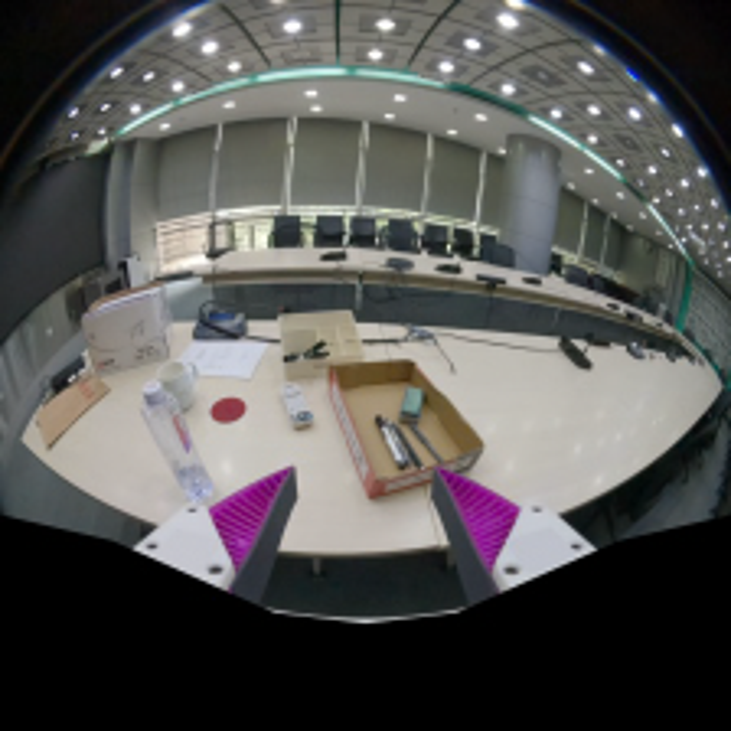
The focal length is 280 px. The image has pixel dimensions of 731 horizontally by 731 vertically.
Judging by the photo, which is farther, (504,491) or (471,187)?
(471,187)

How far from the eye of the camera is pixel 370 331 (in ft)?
3.432

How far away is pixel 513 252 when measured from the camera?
10.417ft

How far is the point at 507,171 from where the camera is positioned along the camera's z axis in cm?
355.3

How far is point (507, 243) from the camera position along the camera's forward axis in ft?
13.377

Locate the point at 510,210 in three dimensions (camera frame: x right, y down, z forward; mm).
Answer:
(2388, -2555, 3792)

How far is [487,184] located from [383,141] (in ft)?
8.410

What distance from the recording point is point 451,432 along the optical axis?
0.599m

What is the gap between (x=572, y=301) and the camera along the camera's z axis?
2.185 meters

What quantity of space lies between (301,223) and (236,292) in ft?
10.249

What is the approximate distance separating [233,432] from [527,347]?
1117mm

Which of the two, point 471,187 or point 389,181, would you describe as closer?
point 389,181

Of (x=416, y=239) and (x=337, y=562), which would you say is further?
(x=416, y=239)

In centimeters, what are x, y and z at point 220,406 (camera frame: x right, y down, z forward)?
(-35.8, 10.3, 62.5)

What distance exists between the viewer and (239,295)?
2143 mm

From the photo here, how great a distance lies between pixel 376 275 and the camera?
6.529ft

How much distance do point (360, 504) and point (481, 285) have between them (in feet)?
6.669

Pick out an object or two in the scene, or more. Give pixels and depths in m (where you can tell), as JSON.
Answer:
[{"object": "clear bottle-like container", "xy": [181, 432]}, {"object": "white box", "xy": [125, 327], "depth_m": 0.633}, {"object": "open cardboard box", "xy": [403, 425], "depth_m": 0.628}, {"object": "small red disc", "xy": [230, 412], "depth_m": 0.609}, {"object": "bench", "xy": [556, 419], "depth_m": 0.676}]
